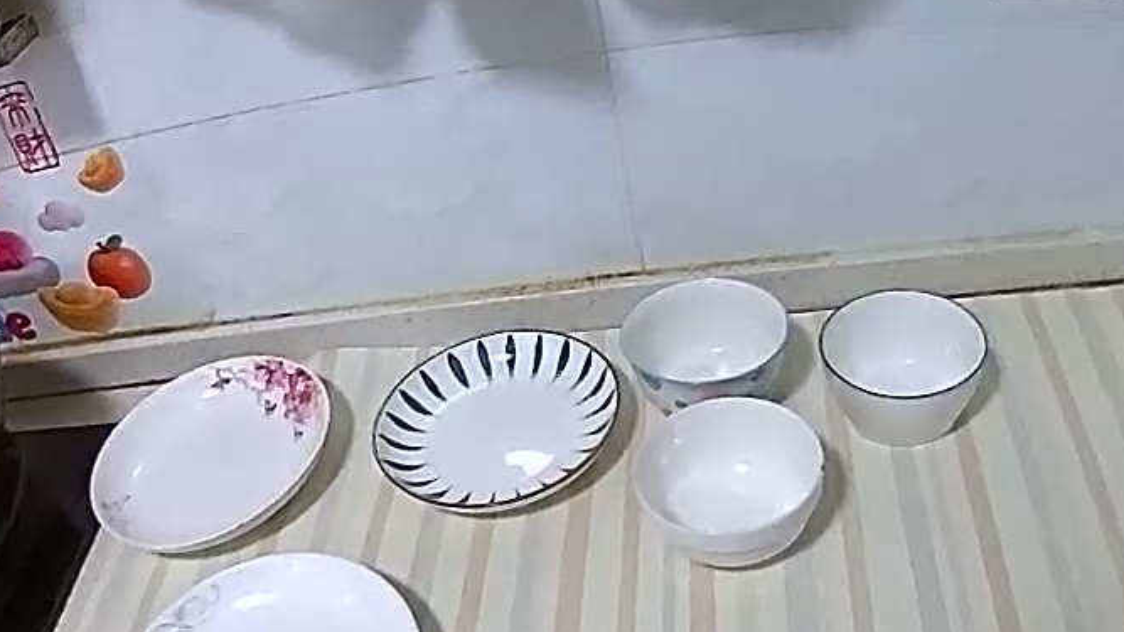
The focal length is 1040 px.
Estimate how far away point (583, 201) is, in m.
0.77
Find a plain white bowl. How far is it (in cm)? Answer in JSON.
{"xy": [730, 476], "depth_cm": 68.1}
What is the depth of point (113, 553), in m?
0.72
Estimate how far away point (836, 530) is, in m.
0.65
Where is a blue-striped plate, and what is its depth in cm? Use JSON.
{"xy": [504, 415], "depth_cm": 77.7}
